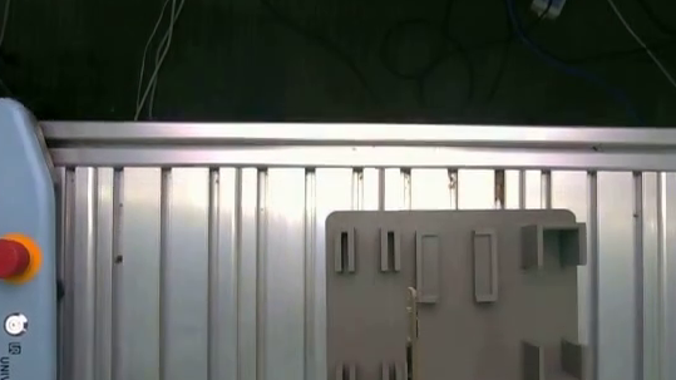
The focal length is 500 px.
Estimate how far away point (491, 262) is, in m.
0.400
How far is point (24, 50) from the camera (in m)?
1.232
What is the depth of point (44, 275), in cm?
37.5
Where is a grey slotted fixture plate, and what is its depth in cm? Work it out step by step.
Pixel: (501, 365)
Endpoints: (327, 346), (575, 343)
Size in the image = sqrt((575 - 327)^2 + (346 - 343)^2) = 248 px
Physical size: about 19.8 cm
Distance = focal length * physical size / size in the image = 500 * 19.8 / 248 = 39.9 cm
